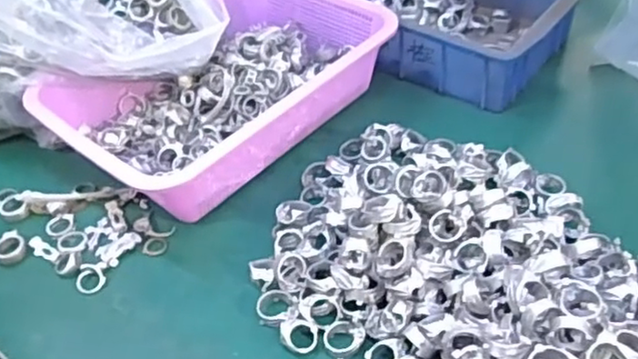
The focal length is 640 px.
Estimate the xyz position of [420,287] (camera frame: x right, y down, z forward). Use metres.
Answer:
(0.070, 0.075, 0.439)

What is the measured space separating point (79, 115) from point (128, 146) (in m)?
0.056

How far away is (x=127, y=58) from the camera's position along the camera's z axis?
52.7 centimetres

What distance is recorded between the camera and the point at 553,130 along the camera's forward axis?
590 mm

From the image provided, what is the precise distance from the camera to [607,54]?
24.79 inches

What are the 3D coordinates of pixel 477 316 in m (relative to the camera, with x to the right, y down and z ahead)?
(0.104, 0.090, 0.413)

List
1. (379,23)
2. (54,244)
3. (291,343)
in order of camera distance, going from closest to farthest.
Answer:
(291,343) → (54,244) → (379,23)

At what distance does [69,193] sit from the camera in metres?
0.583

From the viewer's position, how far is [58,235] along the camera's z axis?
547 millimetres

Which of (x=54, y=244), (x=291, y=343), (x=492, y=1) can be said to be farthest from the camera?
(x=492, y=1)

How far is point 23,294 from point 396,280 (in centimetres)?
29.6

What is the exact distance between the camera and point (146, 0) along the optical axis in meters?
0.636

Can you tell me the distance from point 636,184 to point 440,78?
0.203 m

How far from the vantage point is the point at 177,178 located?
489mm

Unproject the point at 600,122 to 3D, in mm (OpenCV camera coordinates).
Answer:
(262, -53, 591)

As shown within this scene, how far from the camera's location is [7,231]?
1.829ft

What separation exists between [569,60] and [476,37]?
0.099m

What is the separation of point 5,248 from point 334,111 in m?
0.316

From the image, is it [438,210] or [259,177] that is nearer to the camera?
[438,210]

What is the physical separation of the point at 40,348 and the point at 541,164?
17.12 inches

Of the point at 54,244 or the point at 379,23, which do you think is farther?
the point at 379,23

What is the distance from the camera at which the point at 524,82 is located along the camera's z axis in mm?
622

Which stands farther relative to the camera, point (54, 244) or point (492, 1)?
point (492, 1)
